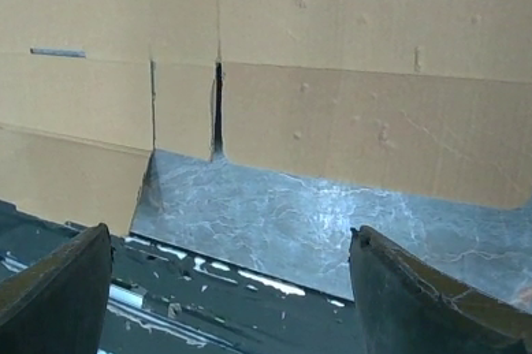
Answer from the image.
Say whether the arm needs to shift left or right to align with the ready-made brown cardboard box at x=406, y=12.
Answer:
right
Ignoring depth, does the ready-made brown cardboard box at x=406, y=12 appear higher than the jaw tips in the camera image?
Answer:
yes
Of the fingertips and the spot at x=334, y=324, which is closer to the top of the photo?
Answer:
the fingertips
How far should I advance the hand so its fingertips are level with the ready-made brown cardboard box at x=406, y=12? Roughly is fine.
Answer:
approximately 14 cm
